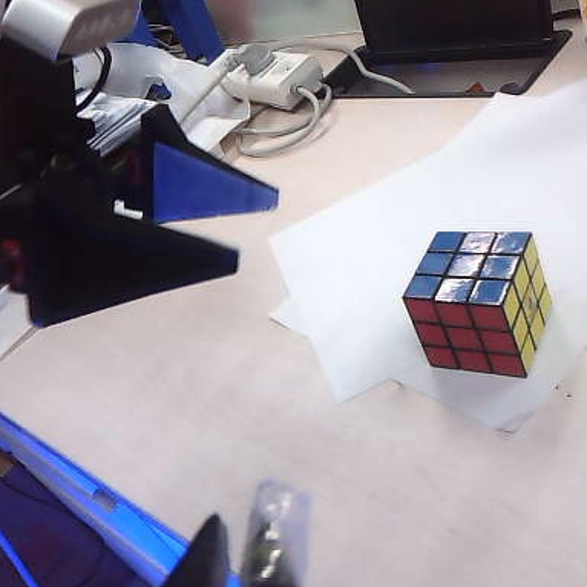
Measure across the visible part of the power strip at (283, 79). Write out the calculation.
Real span ≈ 10.9 cm
Opposite edges: (229, 74), (321, 84)
Apparent span = sqrt((321 - 229)^2 + (84 - 74)^2) = 93 px
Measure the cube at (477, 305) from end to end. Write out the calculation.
Real span ≈ 7.9 cm
Opposite edges: (477, 232), (477, 371)
Apparent span = 371 - 232 = 139 px
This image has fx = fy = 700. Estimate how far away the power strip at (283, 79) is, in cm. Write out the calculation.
Distance from the camera = focal length * real span / apparent span = 700 * 10.9 / 93 = 82.0 cm
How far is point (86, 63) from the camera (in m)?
0.862
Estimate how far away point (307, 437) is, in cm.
40.9
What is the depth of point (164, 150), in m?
0.350
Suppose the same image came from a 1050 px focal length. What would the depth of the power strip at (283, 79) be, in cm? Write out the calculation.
Distance from the camera = focal length * real span / apparent span = 1050 * 10.9 / 93 = 123.1 cm
